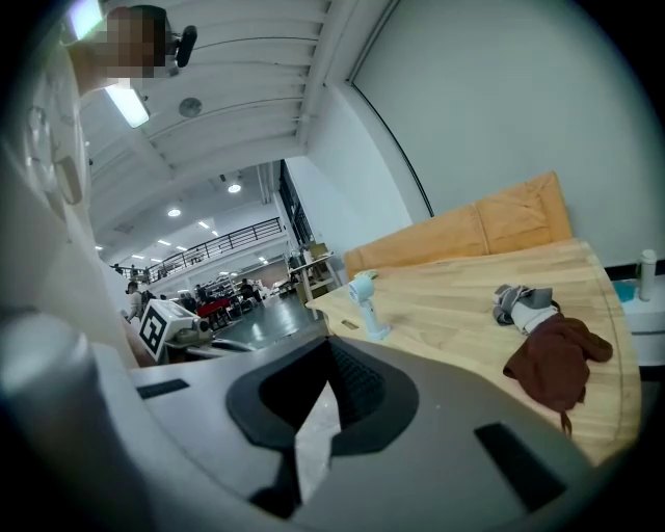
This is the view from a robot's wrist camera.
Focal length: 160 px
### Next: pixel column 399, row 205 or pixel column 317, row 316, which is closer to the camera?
pixel column 399, row 205

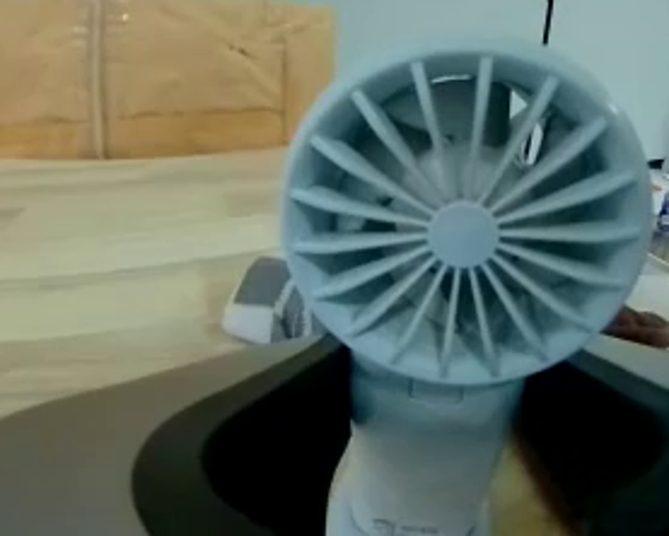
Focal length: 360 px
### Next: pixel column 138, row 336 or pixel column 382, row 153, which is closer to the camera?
pixel column 382, row 153

